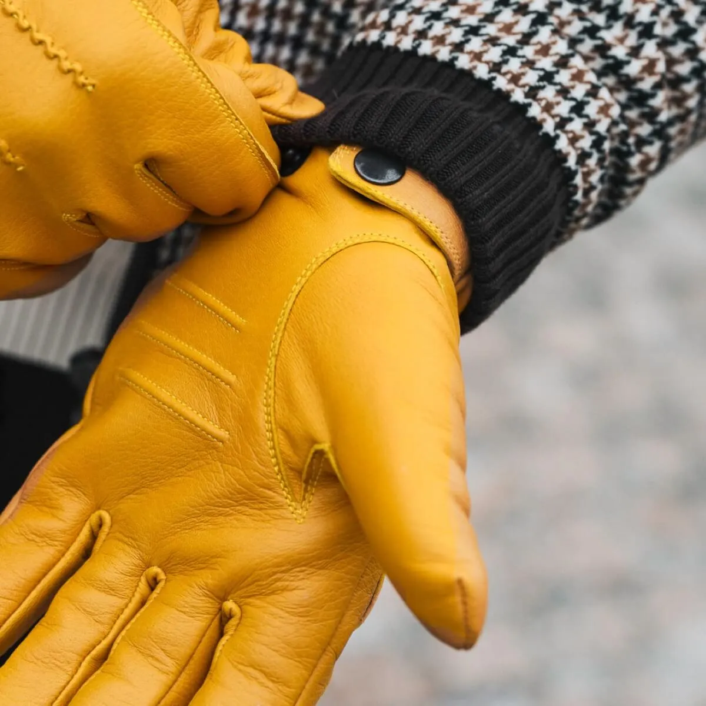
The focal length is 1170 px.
Query: Estimate depth: the black ribbed knit cuff located at (x=451, y=155).
(a) 21.1 cm (b) 35.2 cm (c) 12.7 cm
Result: b
Query: Longest visible extent of the black metal snap button located at (x=379, y=167)?
Result: 1.6 cm
Query: In the real world, how long is the glove finger located at (x=392, y=423)?
(a) 11.1 cm (b) 5.4 cm
Result: a
